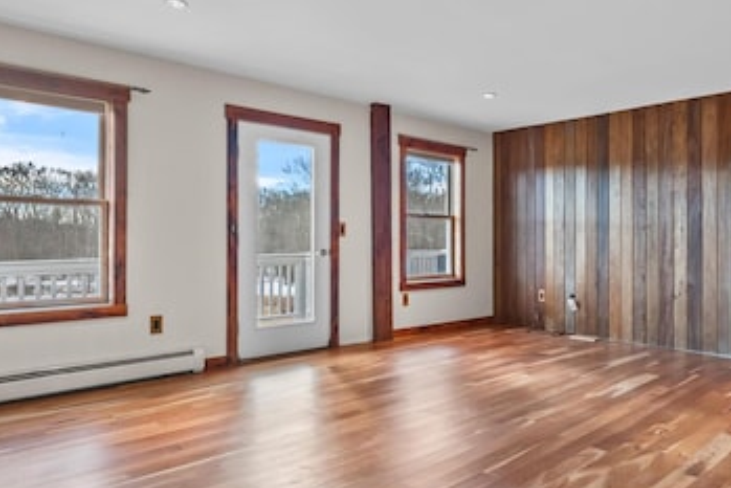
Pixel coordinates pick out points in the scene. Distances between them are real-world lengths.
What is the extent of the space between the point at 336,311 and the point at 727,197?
3.80 meters

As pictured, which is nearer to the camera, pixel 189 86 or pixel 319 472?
pixel 319 472

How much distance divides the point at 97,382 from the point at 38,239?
3.48 ft

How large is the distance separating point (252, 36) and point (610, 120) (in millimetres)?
3846

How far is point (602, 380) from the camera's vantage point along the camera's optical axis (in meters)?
4.08

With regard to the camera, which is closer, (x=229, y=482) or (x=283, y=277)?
(x=229, y=482)

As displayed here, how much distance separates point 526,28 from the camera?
3.57 metres

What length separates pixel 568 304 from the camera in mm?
6204

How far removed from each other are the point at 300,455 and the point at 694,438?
6.64 feet

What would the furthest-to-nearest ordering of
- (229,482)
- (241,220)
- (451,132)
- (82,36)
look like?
(451,132)
(241,220)
(82,36)
(229,482)

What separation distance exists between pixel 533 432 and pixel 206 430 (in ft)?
5.85

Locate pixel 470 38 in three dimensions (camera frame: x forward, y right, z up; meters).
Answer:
(3.81, 0.73, 1.41)

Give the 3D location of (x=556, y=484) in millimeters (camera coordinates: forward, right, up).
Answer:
(2376, 820, -1022)

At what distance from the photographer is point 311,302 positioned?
548 cm

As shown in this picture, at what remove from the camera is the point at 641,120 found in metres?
5.50

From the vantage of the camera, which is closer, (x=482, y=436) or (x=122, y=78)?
(x=482, y=436)

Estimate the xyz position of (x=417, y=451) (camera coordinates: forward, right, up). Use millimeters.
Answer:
(2834, 275, -1021)

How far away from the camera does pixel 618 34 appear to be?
141 inches

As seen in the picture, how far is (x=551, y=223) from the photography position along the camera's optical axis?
6.39 meters

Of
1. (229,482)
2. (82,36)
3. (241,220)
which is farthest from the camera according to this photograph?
(241,220)

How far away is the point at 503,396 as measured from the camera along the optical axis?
3728 millimetres

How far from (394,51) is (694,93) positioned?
9.55 ft

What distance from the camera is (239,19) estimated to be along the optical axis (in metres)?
3.62
